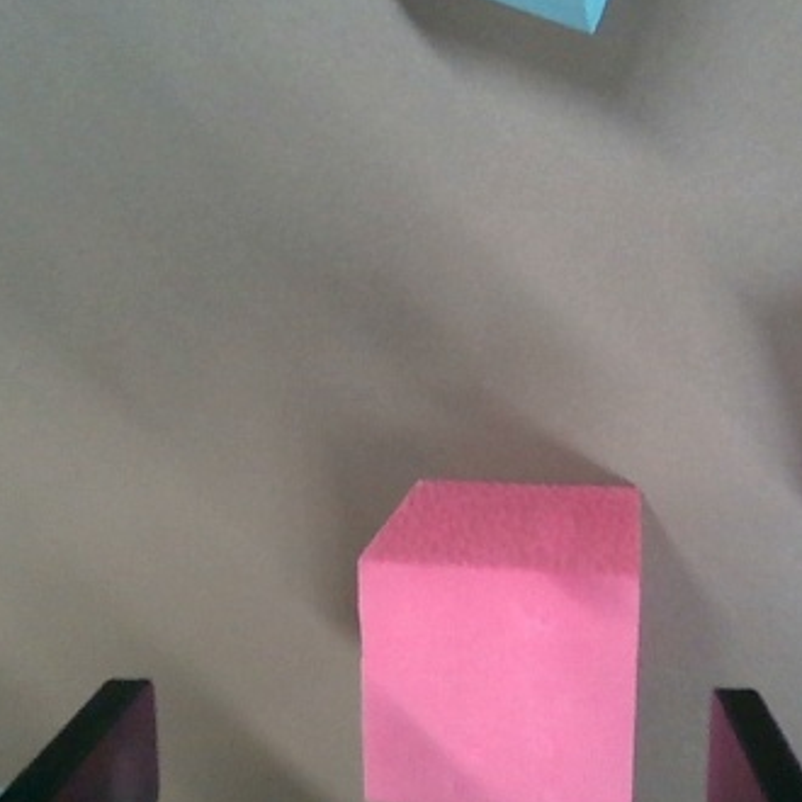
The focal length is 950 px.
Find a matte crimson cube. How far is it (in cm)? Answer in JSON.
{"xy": [499, 586], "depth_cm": 19.8}
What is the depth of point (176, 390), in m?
0.266
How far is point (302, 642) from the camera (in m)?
0.274
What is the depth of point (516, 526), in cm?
22.4
